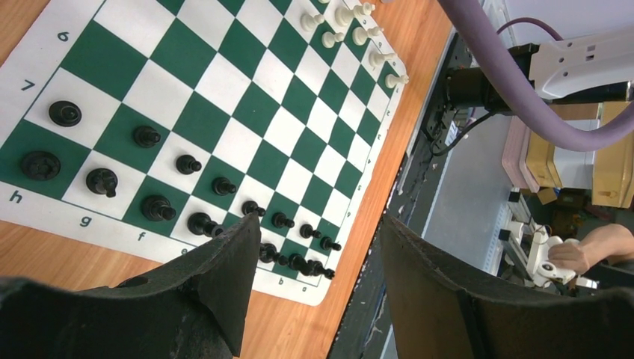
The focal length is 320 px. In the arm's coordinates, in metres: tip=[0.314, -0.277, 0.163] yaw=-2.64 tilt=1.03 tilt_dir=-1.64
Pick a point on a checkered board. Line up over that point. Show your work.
Checkered board: at (274, 105)
Where the gripper would land: (194, 191)
Error right in the picture ≈ 0.076 m
Error up in the picture ≈ 0.077 m
Picture right, in the arm's axes = (cos(yaw), sin(yaw)) = (cos(-2.64), sin(-2.64)) = (-0.877, -0.481)
Picture up, in the arm's axes = (-sin(yaw), cos(yaw)) = (0.481, -0.877)
Move = error right × picture right + error up × picture up = 0.076 × (-0.877, -0.481) + 0.077 × (0.481, -0.877) = (-0.030, -0.104) m
New position = tip + move = (0.314, -0.277) + (-0.030, -0.104) = (0.284, -0.381) m
Length of the move = √((-0.030)² + (-0.104)²) = 0.108 m
Lined up to begin with (within 0.02 m)? 0.108 ≥ 0.02, so no
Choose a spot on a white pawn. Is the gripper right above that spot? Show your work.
White pawn: at (309, 22)
Where the gripper would land: (194, 191)
Error right in the picture ≈ 0.114 m
Error up in the picture ≈ 0.162 m
Picture right, in the arm's axes = (cos(yaw), sin(yaw)) = (cos(-2.64), sin(-2.64)) = (-0.877, -0.481)
Picture up, in the arm's axes = (-sin(yaw), cos(yaw)) = (0.481, -0.877)
Move = error right × picture right + error up × picture up = 0.114 × (-0.877, -0.481) + 0.162 × (0.481, -0.877) = (-0.022, -0.197) m
New position = tip + move = (0.314, -0.277) + (-0.022, -0.197) = (0.292, -0.474) m
Length of the move = √((-0.022)² + (-0.197)²) = 0.198 m
Lined up (within 0.02 m)? 0.198 ≥ 0.02, so no
